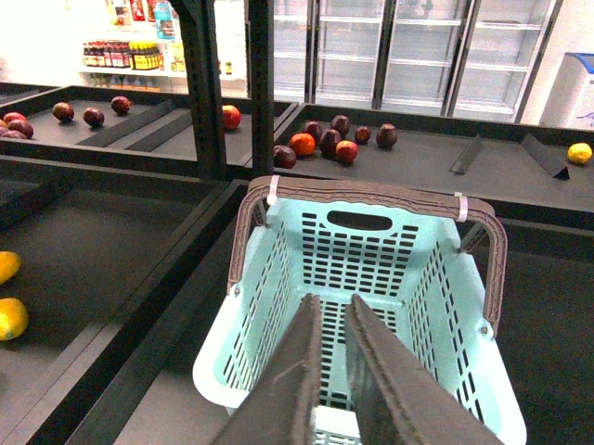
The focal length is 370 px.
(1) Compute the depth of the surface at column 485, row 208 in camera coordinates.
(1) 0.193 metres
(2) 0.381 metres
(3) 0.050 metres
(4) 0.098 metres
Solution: (2) 0.381 metres
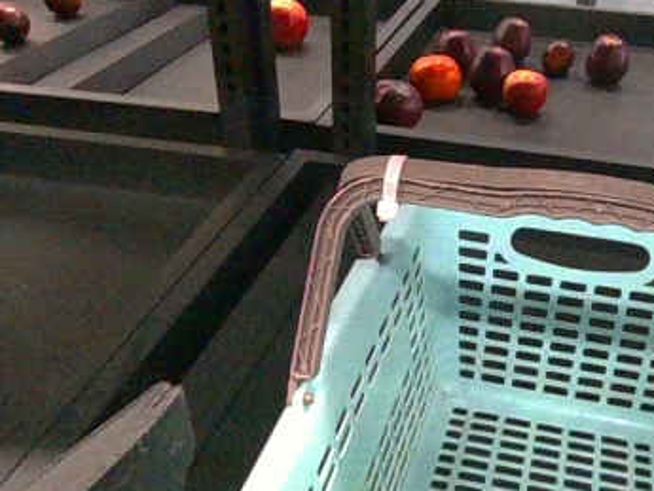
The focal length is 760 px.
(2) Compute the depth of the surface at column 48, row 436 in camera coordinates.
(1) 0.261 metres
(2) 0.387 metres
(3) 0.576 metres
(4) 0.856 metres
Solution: (3) 0.576 metres
